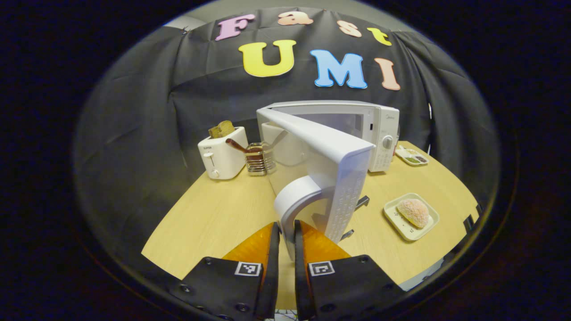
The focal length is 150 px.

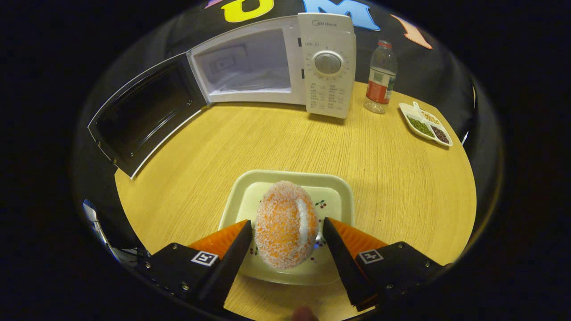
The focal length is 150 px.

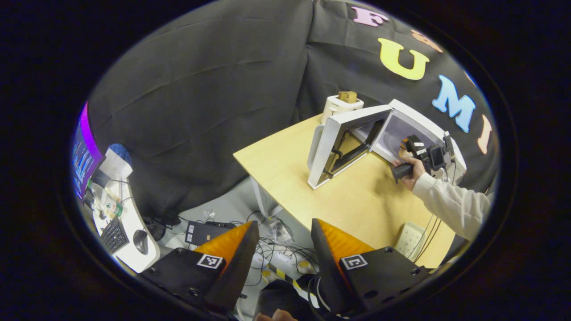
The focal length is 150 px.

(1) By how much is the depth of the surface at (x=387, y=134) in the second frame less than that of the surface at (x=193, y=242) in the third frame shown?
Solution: 42.9 cm
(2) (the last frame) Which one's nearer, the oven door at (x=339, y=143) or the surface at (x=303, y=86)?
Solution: the oven door at (x=339, y=143)
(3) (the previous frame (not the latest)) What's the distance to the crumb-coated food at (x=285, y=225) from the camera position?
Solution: around 11.7 cm
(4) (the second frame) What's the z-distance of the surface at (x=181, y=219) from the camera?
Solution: around 16.6 cm
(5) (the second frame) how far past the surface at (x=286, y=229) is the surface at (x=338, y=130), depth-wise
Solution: around 13.0 cm
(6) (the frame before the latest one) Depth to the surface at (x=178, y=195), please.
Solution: around 19.3 cm
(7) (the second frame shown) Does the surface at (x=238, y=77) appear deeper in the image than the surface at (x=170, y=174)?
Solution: yes
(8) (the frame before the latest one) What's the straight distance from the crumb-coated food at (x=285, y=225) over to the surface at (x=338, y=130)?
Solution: around 20.8 cm
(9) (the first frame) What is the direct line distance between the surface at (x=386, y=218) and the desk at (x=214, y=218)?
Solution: around 46.0 cm
